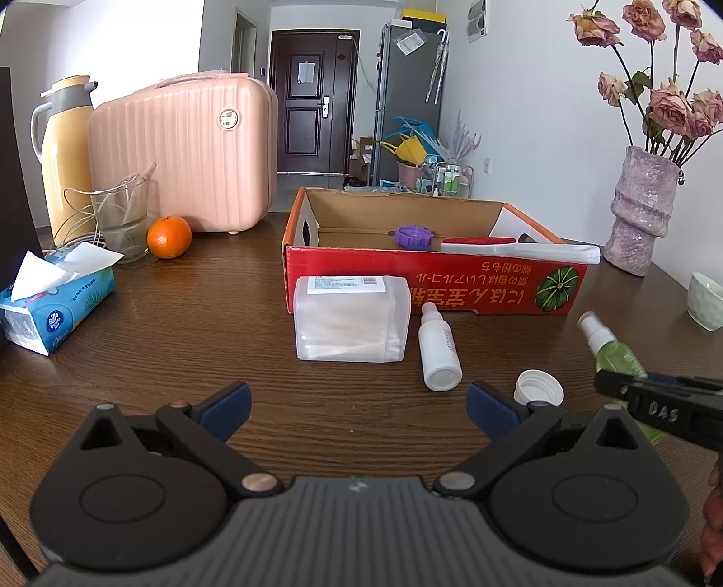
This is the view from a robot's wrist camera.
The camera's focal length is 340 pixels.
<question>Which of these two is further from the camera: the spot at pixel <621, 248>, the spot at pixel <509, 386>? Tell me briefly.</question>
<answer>The spot at pixel <621, 248>, I'd say.</answer>
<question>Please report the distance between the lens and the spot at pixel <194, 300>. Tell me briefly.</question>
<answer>It's about 32.4 cm away.</answer>
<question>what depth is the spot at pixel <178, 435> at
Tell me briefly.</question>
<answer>About 7.3 cm.</answer>
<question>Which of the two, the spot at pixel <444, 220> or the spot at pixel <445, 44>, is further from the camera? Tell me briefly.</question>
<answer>I think the spot at pixel <445, 44>.</answer>
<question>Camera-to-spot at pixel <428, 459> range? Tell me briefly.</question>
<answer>The depth is 19.2 cm.</answer>
